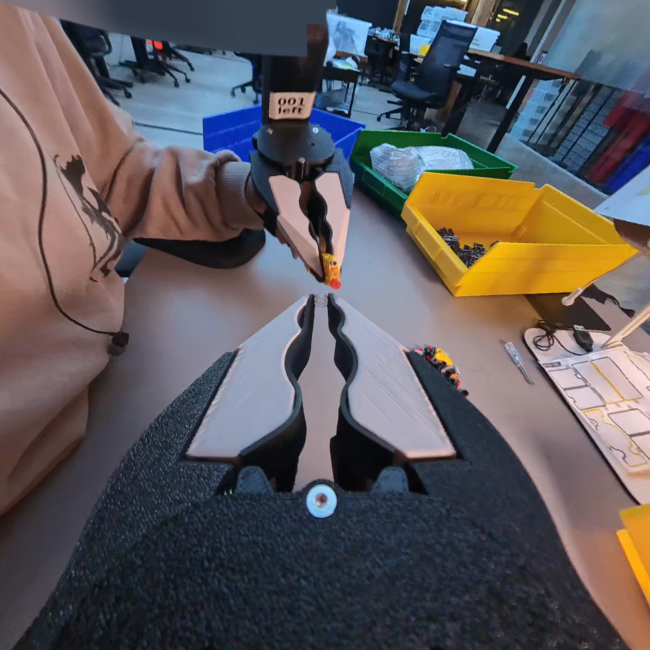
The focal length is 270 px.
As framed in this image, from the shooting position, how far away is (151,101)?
2977 millimetres

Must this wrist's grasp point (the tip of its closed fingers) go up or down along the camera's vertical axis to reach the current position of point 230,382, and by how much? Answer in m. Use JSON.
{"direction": "down", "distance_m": 0.032}

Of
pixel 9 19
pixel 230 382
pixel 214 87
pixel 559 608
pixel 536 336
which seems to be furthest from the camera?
pixel 214 87

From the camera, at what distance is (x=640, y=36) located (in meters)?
3.24

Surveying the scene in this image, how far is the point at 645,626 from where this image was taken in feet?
0.63

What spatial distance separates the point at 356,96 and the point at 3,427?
5.89 meters

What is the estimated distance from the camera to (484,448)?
6.5 centimetres

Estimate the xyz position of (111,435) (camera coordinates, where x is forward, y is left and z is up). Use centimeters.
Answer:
(22.0, 17.2, -8.9)

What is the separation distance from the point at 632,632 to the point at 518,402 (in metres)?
0.17

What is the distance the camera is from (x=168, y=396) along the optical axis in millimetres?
247

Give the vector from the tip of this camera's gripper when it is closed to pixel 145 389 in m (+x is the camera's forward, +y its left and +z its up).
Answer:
(0.096, 0.164, -0.073)

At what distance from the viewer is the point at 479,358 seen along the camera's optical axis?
13.35 inches

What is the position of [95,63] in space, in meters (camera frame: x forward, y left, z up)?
(2.898, 2.434, 2.776)

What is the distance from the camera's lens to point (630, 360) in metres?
0.34

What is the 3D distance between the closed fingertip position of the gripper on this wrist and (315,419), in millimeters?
145

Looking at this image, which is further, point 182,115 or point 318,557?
point 182,115

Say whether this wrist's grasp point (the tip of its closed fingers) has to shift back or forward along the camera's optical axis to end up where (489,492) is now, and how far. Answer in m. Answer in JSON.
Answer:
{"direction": "back", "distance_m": 0.096}

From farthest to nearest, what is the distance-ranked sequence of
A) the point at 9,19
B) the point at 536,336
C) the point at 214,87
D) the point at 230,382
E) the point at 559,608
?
the point at 214,87
the point at 536,336
the point at 9,19
the point at 230,382
the point at 559,608

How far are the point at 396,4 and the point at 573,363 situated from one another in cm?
735.8

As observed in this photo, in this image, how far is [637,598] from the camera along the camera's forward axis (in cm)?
20.2

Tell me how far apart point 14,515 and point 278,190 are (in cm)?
29.6

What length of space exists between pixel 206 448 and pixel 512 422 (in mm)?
323

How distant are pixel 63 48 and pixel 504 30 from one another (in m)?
7.57

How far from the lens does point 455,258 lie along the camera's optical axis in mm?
388

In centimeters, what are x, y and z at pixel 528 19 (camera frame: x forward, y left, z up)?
(458.4, -341.7, 513.0)

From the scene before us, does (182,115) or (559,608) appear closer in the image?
(559,608)

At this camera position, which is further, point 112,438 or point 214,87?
point 214,87
